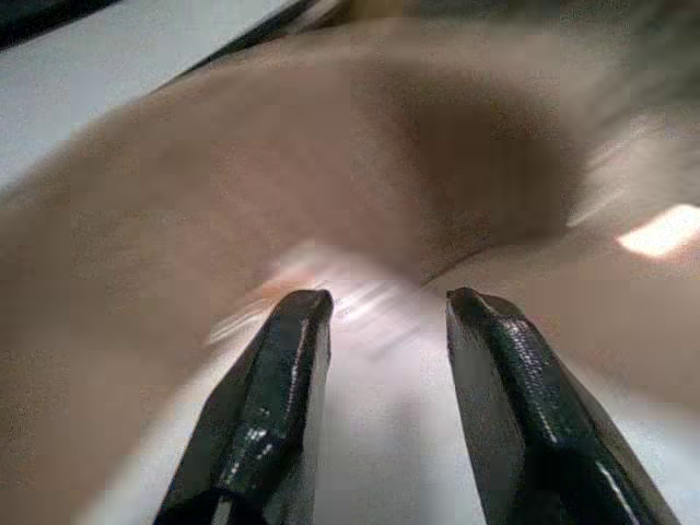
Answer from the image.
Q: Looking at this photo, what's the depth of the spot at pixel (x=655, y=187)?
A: 72.9 centimeters
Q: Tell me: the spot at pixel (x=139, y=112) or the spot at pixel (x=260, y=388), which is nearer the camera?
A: The spot at pixel (x=260, y=388)
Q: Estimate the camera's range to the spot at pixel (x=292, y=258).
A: 44.6 centimeters
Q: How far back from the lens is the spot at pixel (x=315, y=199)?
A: 47.3 centimeters
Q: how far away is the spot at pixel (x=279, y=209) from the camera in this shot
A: 44.9 centimeters
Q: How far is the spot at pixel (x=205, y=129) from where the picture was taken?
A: 41.9 centimeters
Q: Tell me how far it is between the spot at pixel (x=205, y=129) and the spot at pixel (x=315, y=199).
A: 12.8 centimeters
